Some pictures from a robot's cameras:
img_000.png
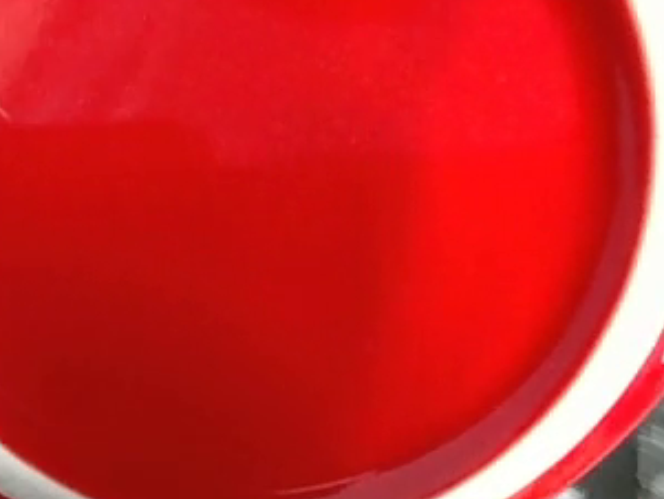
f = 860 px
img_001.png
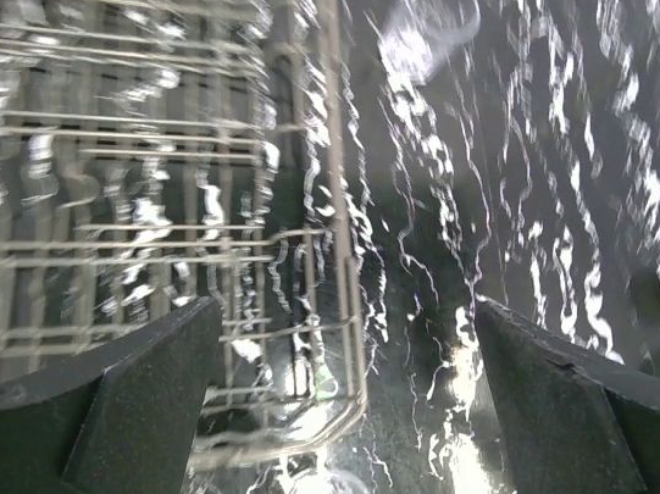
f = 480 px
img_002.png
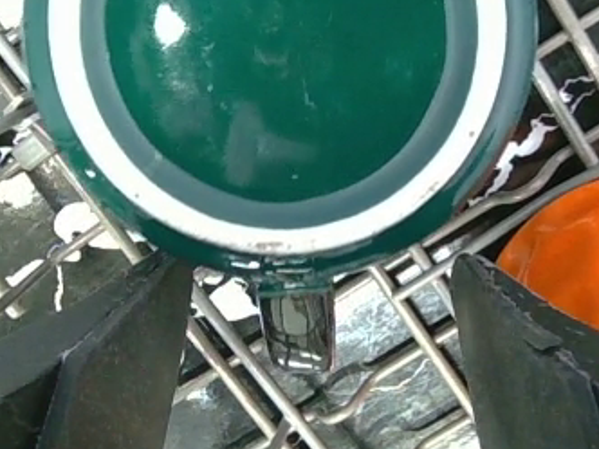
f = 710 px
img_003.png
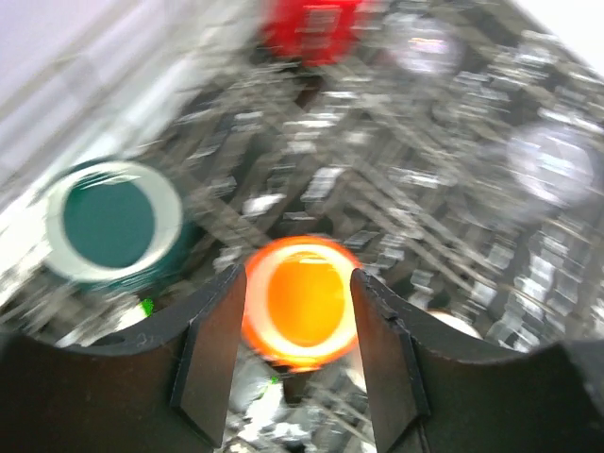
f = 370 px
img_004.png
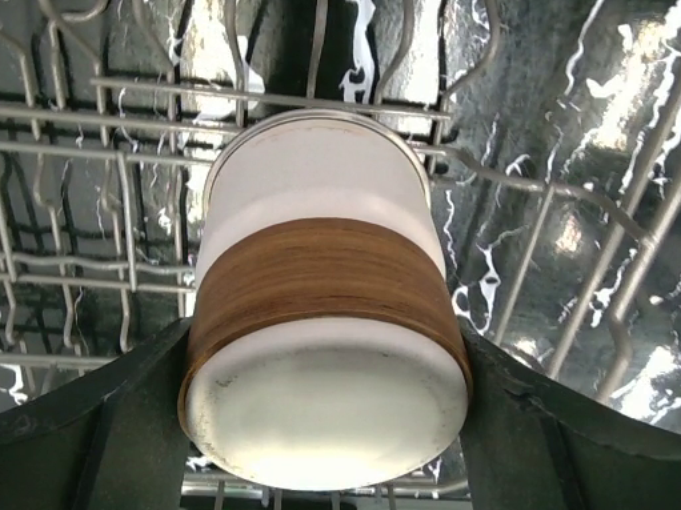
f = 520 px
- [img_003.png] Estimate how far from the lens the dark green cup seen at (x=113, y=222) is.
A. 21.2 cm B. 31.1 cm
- A. 21.2 cm
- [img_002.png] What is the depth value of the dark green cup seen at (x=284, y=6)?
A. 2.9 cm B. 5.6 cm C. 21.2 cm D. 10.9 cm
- D. 10.9 cm
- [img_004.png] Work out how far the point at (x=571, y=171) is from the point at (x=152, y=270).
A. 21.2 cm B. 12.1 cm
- A. 21.2 cm
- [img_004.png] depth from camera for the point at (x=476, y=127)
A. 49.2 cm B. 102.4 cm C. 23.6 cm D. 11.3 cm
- C. 23.6 cm
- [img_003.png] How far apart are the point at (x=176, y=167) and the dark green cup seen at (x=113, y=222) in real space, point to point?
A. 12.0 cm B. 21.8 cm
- A. 12.0 cm
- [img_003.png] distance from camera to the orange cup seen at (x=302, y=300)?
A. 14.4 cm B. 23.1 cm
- B. 23.1 cm
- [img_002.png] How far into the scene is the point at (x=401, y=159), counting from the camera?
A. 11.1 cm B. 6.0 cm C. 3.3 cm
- A. 11.1 cm
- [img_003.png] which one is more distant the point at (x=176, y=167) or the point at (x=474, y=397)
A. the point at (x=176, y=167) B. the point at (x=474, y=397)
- A. the point at (x=176, y=167)
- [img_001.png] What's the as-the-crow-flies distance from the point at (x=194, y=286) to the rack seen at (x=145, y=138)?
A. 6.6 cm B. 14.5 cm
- B. 14.5 cm
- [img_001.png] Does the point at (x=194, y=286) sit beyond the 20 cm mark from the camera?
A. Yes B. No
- A. Yes
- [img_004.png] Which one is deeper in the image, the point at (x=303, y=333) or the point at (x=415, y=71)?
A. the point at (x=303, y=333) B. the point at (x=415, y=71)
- B. the point at (x=415, y=71)
